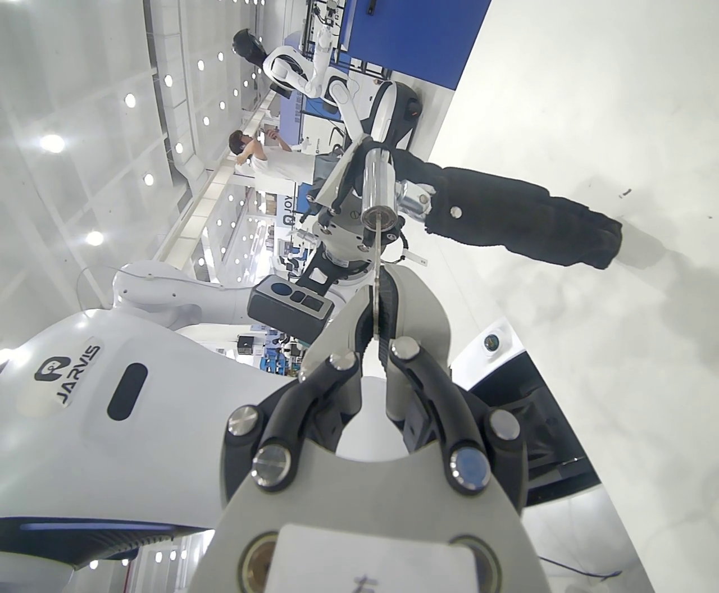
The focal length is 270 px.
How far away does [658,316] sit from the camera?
0.222 metres

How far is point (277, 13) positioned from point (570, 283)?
7.271 metres

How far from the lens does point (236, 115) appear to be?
6.044m

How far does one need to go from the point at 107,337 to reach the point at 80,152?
4621 mm

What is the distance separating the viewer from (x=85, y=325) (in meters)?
0.330

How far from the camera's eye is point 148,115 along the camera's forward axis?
3.985 meters

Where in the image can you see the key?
(377, 278)

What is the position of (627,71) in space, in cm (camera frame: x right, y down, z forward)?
(28.2, -22.5, 25.8)

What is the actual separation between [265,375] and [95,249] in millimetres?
4836

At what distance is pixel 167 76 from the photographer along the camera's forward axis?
13.327 feet

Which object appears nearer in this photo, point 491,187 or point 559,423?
point 491,187

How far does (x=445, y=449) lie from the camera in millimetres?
61

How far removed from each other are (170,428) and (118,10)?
5432 mm

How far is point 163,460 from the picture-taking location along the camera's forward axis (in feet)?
0.961

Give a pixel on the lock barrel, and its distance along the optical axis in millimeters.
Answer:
(375, 178), 158 millimeters

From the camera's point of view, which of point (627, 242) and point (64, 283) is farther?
point (64, 283)

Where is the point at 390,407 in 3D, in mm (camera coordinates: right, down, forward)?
(10, 42, 93)

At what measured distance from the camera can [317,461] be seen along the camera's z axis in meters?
0.061

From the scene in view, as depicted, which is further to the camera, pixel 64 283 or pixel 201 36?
pixel 201 36
